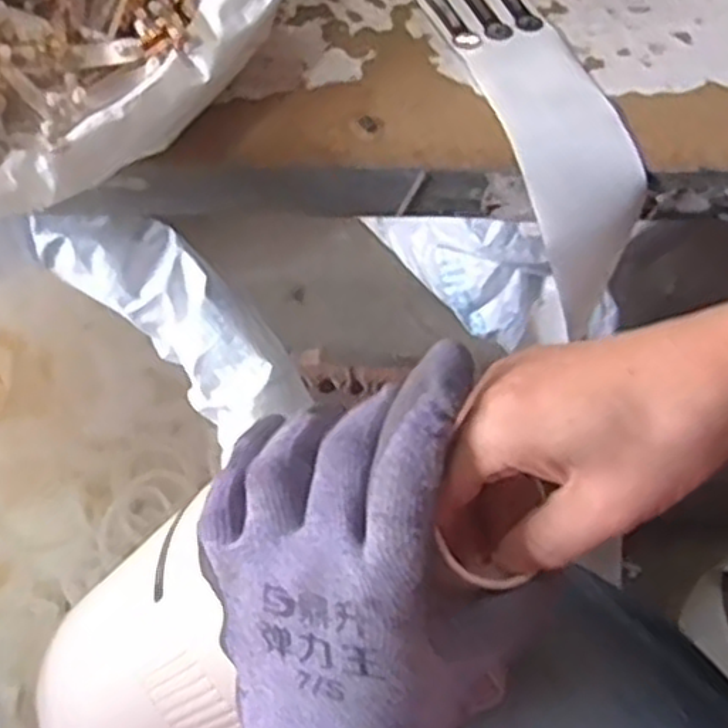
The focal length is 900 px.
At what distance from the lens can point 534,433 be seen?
0.263 meters

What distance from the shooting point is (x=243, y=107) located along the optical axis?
473 millimetres

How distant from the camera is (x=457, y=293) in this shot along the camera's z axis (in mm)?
1164

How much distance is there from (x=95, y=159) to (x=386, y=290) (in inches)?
35.46

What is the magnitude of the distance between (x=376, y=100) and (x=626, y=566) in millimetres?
646

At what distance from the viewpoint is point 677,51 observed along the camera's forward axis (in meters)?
0.498

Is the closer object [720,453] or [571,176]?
[720,453]

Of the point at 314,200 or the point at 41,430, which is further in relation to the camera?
the point at 41,430

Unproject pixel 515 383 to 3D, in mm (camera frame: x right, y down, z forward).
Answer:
(45, 6, 271)

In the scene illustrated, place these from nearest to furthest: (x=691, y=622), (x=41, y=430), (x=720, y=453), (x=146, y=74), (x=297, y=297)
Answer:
(x=720, y=453), (x=146, y=74), (x=41, y=430), (x=691, y=622), (x=297, y=297)

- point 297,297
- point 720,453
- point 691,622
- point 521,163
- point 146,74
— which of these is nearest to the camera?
point 720,453

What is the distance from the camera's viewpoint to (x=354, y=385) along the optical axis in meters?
0.973

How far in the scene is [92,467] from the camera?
662 millimetres

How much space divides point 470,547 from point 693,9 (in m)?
0.361

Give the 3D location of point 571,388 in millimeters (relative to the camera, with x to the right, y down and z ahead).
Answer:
(60, 7, 264)

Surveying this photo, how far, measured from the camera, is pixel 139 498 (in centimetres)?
65.0

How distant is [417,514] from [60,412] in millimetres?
421

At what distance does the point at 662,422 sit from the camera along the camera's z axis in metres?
0.254

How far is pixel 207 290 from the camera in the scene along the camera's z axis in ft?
1.700

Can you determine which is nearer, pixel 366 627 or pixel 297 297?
pixel 366 627

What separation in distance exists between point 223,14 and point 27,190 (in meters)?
0.124

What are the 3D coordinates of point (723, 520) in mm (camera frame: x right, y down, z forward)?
(392, 172, 989)
